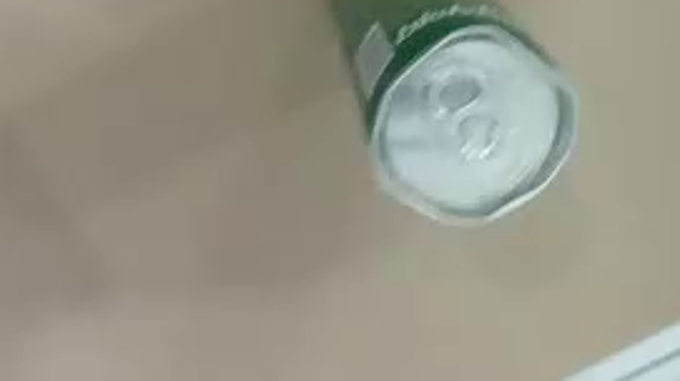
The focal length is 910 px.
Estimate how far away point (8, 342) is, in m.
0.370
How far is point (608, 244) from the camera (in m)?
0.408
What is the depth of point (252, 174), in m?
0.361
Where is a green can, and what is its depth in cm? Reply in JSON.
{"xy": [465, 101], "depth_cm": 22.1}
